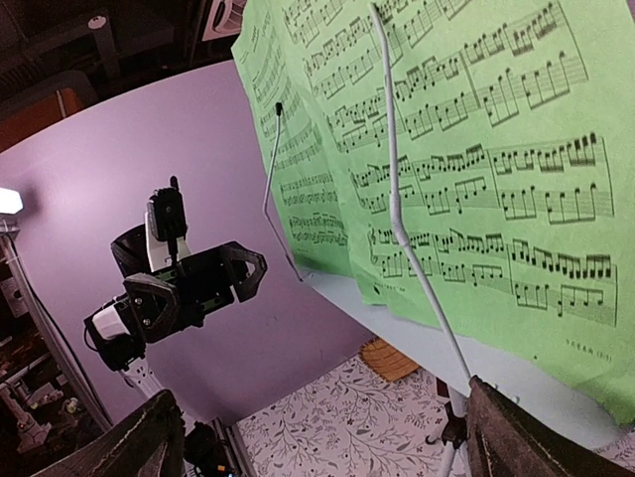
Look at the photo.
Estimate the real-world distance between the spot at pixel (243, 386) and the spot at pixel (450, 31). I need it in meters. Tell me briefly.
=> Best guess: 0.979 m.
Estimate the real-world distance between the spot at pixel (593, 145) and the spot at pixel (464, 21). I need it in meters. Tell me briefly.
=> Best guess: 0.063 m.
Estimate the real-world distance between the spot at pixel (207, 383) and the spot at pixel (303, 173). I need it in meters. Tell me briefly.
=> Best guess: 0.768 m.
Distance of the spot at pixel (207, 383) from the lens (meters)? Tell me briefly.
=> Looks like 0.851 m.
Which is nearer in depth, the spot at pixel (450, 31) or the spot at pixel (243, 386)? Tell me briefly.
=> The spot at pixel (450, 31), it seems.
What's the depth to the spot at pixel (303, 173) (meters)? Tell me briefly.
=> The camera is 0.321 m from the spot at pixel (303, 173).
Taking 0.05 m as the threshold, is the spot at pixel (593, 145) beyond it from the camera? (Y/N)
=> Y
